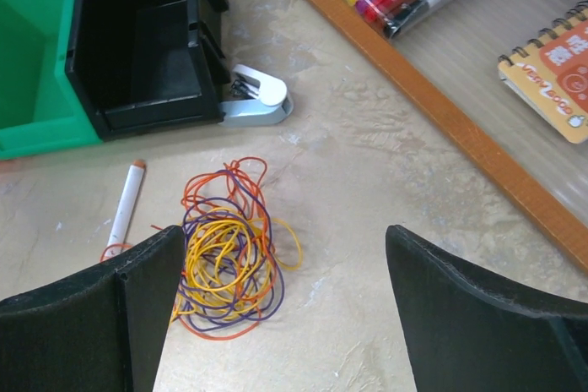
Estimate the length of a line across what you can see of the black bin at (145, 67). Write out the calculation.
Physical size ≈ 13.1 cm
Opposite edges: (66, 63), (223, 63)
Size in the image = 223 - 66 = 157 px
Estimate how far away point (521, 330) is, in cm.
6.3
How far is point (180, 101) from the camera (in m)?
0.31
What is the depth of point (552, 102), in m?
0.26
